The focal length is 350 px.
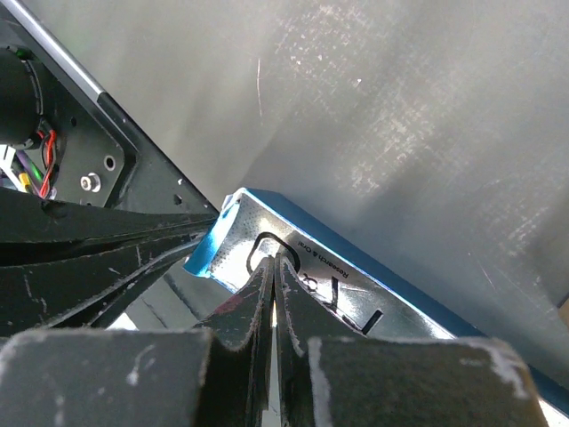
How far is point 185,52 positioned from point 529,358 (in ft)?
0.726

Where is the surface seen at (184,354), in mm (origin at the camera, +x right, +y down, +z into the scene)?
(-9, 13, 32)

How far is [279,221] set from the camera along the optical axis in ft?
0.473

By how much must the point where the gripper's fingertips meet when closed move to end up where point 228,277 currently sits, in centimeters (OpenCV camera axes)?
(-2.2, 0.7, 0.9)

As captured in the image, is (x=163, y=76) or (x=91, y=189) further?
(x=91, y=189)

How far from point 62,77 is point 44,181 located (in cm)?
7.6

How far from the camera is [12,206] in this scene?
104 mm

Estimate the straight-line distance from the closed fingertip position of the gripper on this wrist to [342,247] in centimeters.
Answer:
3.0

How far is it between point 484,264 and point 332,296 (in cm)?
6.6

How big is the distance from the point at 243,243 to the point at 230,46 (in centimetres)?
10.2

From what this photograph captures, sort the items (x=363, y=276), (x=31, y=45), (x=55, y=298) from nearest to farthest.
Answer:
(x=55, y=298)
(x=363, y=276)
(x=31, y=45)

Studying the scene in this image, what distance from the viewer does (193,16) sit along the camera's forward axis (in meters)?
0.183

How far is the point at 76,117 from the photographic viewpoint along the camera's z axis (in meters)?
0.226

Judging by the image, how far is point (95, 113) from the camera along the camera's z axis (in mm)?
220

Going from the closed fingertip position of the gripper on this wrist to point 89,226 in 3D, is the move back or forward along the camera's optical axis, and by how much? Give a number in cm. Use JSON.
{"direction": "back", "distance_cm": 2.4}

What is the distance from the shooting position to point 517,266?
14.0 centimetres

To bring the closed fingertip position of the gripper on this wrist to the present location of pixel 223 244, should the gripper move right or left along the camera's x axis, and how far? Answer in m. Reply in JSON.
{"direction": "left", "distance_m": 0.023}

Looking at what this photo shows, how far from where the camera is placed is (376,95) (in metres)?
0.151

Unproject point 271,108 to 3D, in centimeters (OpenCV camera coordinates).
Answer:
(-0.6, -5.4, 17.3)

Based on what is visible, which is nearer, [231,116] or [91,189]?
[231,116]

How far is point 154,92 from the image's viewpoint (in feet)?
0.670

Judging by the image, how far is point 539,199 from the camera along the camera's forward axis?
13.2cm

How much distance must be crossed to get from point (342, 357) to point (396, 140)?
0.442ft

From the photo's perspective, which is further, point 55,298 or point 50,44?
point 50,44

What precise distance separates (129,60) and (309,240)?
16.1 cm

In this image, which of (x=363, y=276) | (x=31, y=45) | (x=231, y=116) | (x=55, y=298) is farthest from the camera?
(x=31, y=45)

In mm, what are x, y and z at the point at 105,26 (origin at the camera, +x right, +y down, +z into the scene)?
(-110, -117, 211)
